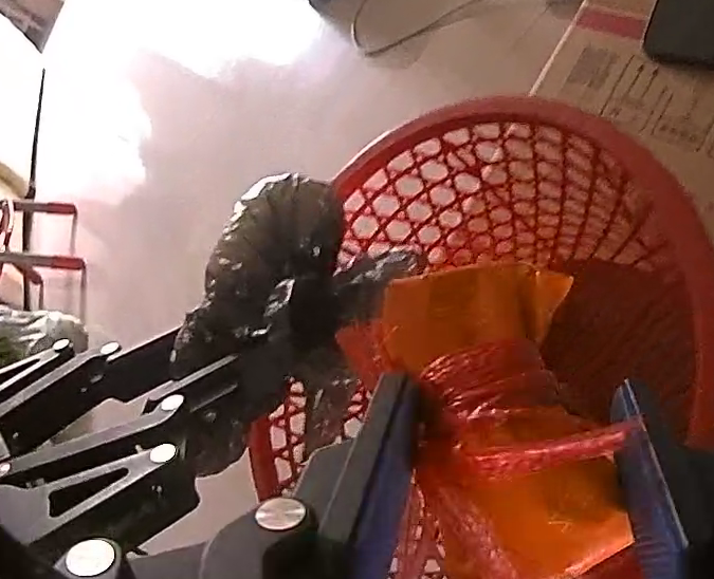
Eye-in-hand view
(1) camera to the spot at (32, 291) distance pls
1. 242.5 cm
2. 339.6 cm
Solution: 1
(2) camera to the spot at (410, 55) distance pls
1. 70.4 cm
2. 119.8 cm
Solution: 2
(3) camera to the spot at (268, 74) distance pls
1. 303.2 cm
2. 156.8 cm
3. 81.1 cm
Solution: 2
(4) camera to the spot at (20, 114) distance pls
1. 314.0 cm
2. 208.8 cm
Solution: 1
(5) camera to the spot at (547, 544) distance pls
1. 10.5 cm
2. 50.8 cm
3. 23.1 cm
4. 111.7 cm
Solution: 1
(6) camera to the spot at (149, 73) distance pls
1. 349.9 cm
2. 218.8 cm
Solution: 2
